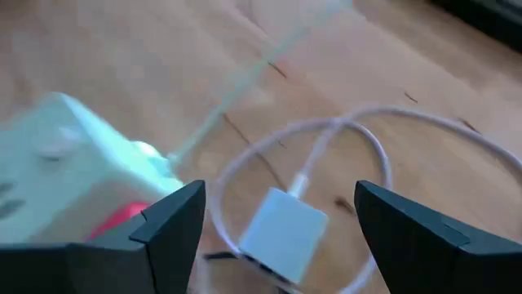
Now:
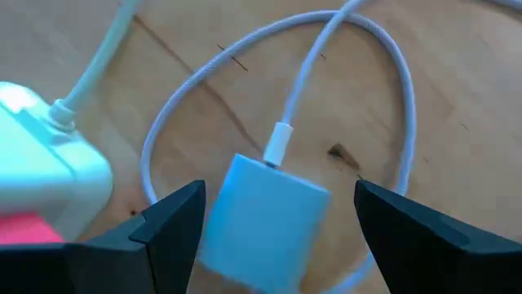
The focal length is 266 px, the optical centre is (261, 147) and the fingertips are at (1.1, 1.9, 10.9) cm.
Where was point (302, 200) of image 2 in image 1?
[310, 219]
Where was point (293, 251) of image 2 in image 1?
[301, 254]
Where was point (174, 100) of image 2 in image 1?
[238, 162]
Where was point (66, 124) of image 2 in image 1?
[174, 169]
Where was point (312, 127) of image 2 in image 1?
[324, 184]
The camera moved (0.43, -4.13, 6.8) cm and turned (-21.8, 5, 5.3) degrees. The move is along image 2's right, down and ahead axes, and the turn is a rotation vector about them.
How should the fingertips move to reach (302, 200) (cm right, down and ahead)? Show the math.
Match in image 1: (310, 219)
Lens distortion: small
Corrected for the turn = (310, 219) rotated by (21.8, -5, -5.3) degrees = (287, 112)
Shift in y = 112 - 200 = -88 px
Pixels from centre = 112 - 147 = -35 px
Depth = (focal length · move down - pixels from centre · move ahead) / shift = (266 · (-4.13) - (-35) · 6.8) / (-88) = (-1098.58 - (-238)) / (-88) = -860.58 / (-88) = 9.8 cm
Right of the camera = (x - centre x) · depth / focal length = (302 - 261) · 9.8 / 266 = 1.5 cm
Down from the camera = (y - centre y) · depth / focal length = (200 - 147) · 9.8 / 266 = 2.0 cm
Offset = (right, down, depth) - fingertips = (1.5, 2.0, 9.8) - (1.1, 1.9, 10.9) = (0.4, 0.1, -1.1) cm
Between the fingers? yes
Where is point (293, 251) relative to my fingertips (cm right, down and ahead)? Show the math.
Match in image 1: (301, 254)
Lens distortion: small
Corrected for the turn = (301, 254) rotated by (21.8, -5, -5.3) degrees = (280, 144)
Shift in y = 144 - 251 = -107 px
Pixels from centre = 144 - 147 = -3 px
Depth = (focal length · move down - pixels from centre · move ahead) / shift = (266 · (-4.13) - (-3) · 6.8) / (-107) = (-1098.58 - (-20.4)) / (-107) = -1078.18 / (-107) = 10.1 cm
Right of the camera = (x - centre x) · depth / focal length = (293 - 261) · 10.1 / 266 = 1.2 cm
Down from the camera = (y - centre y) · depth / focal length = (251 - 147) · 10.1 / 266 = 3.9 cm
Offset = (right, down, depth) - fingertips = (1.2, 3.9, 10.1) - (1.1, 1.9, 10.9) = (0.1, 2.0, -0.8) cm
Between the fingers? maybe
